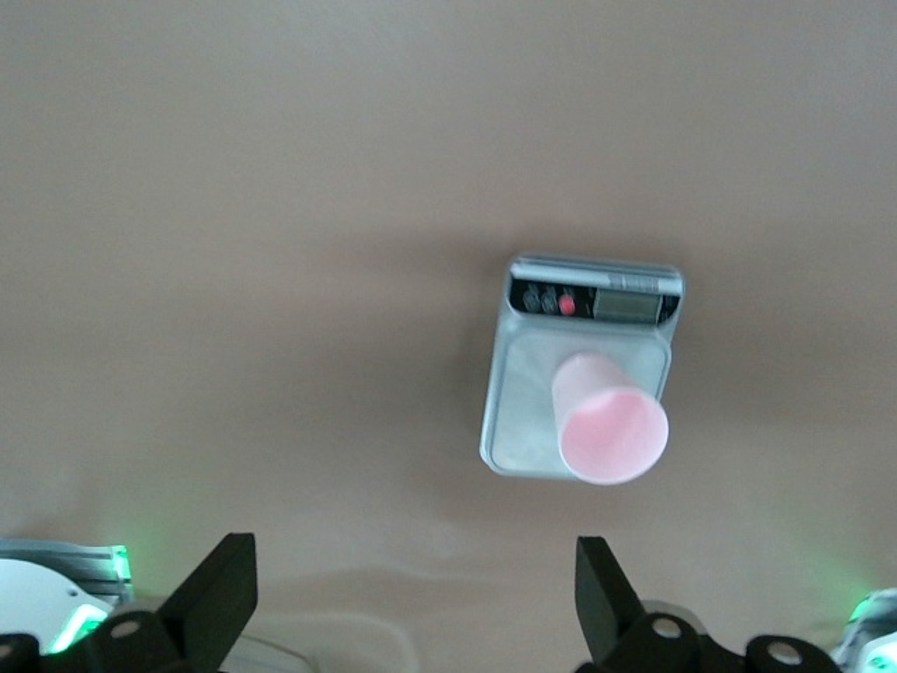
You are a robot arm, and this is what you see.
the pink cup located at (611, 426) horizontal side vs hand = right
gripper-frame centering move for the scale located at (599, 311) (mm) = 129 right, 62 up
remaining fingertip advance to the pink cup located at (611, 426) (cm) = 21.5
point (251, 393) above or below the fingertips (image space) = above
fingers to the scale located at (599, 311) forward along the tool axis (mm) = 286
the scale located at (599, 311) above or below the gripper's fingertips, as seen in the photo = above
